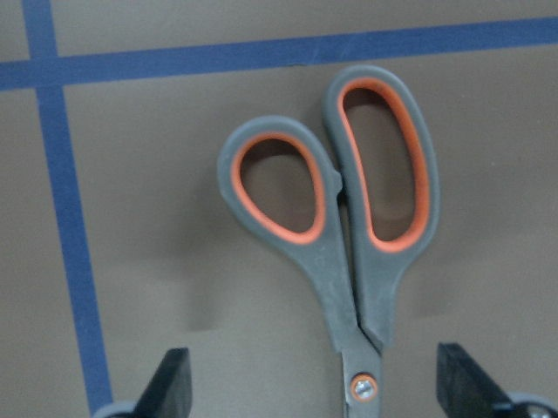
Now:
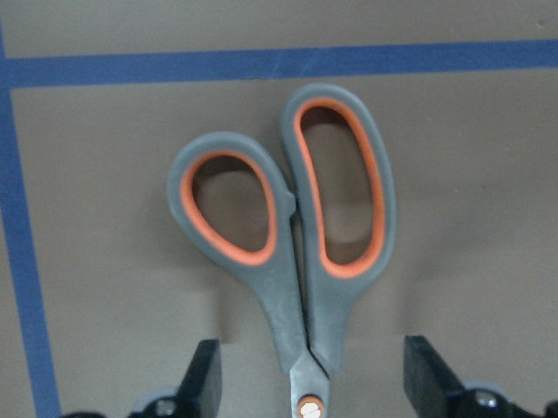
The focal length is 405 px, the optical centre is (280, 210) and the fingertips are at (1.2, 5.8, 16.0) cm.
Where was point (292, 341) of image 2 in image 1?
[343, 318]
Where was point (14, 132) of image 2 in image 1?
[67, 127]
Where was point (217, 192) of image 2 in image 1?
[263, 176]
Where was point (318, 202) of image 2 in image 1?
[363, 179]
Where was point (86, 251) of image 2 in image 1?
[138, 240]
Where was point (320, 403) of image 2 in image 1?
[373, 381]
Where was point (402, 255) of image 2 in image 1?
[445, 229]
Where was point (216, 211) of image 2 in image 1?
[263, 193]
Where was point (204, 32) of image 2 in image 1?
[246, 24]
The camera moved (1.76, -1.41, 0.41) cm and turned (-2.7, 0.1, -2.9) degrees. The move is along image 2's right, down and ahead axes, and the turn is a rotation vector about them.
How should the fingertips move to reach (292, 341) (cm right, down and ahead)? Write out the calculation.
Match in image 1: (343, 318)
Lens distortion: small
Corrected for the turn = (343, 318) rotated by (2.7, -0.1, 2.9) degrees = (337, 301)
Parallax in x = 337 - 292 = 45 px
Pixels from centre = 337 - 280 = 57 px
Depth = (focal length · move right - pixels from centre · move ahead) / parallax = (405 · 1.76 - 57 · 0.41) / 45 = (712.8 - 23.37) / 45 = 689.43 / 45 = 15.3 cm
Right of the camera = (x - centre x) · depth / focal length = (292 - 280) · 15.3 / 405 = 0.5 cm
Down from the camera = (y - centre y) · depth / focal length = (341 - 210) · 15.3 / 405 = 4.9 cm
From the fingertips = (right, down, depth) - fingertips = (0.5, 4.9, 15.3) - (1.2, 5.8, 16.0) = (-0.7, -0.9, -0.7) cm
Would closing now pinch that exact spot? yes
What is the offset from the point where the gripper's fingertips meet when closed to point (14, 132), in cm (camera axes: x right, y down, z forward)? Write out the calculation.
Match in image 1: (67, 127)
Lens distortion: small
Corrected for the turn = (67, 127) rotated by (2.7, -0.1, 2.9) degrees = (69, 96)
Parallax in x = 69 - 14 = 55 px
Pixels from centre = 69 - 280 = -211 px
Depth = (focal length · move right - pixels from centre · move ahead) / parallax = (405 · 1.76 - (-211) · 0.41) / 55 = (712.8 - (-86.51)) / 55 = 799.31 / 55 = 14.5 cm
Right of the camera = (x - centre x) · depth / focal length = (14 - 280) · 14.5 / 405 = -9.5 cm
Down from the camera = (y - centre y) · depth / focal length = (132 - 210) · 14.5 / 405 = -2.8 cm
From the fingertips = (right, down, depth) - fingertips = (-9.5, -2.8, 14.5) - (1.2, 5.8, 16.0) = (-10.7, -8.6, -1.5) cm
Would closing now pinch that exact spot? no
